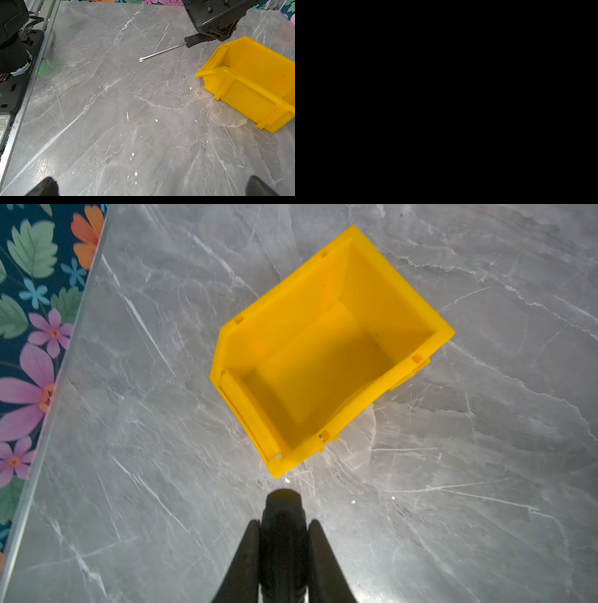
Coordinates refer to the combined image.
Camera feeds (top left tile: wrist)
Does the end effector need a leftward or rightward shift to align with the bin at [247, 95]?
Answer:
Right, as far as I can tell.
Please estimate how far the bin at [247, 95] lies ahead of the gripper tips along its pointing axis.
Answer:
The bin at [247, 95]: 216 millimetres.
